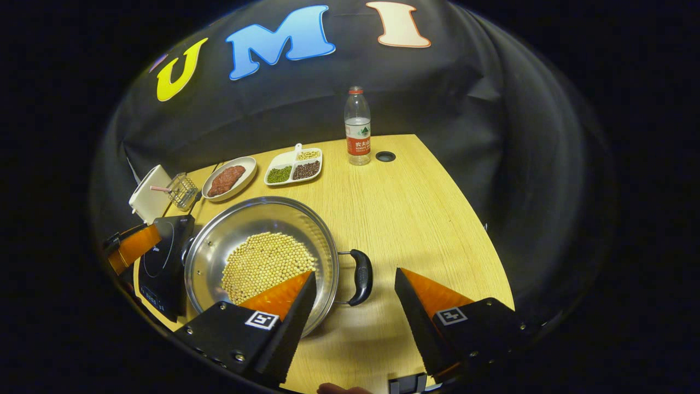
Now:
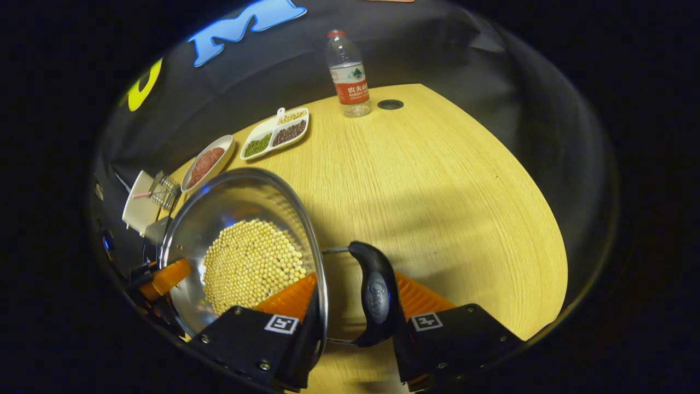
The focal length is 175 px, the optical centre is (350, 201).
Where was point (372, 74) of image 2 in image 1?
[376, 123]
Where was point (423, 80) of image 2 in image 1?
[417, 130]
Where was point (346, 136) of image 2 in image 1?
[349, 181]
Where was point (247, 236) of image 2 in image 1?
[271, 243]
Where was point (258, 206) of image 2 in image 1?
[284, 223]
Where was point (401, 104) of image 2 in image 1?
[394, 156]
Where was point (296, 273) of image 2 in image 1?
[308, 270]
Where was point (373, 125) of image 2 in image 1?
[369, 174]
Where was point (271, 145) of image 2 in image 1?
[292, 178]
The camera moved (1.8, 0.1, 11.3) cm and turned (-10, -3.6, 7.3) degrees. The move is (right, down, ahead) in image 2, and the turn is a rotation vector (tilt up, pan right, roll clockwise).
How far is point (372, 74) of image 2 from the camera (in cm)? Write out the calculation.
In image 1: (376, 123)
Lens distortion: too large to triangulate
Depth: about 35.9 cm
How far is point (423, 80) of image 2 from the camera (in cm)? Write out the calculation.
In image 1: (417, 130)
Lens distortion: too large to triangulate
Depth: about 36.7 cm
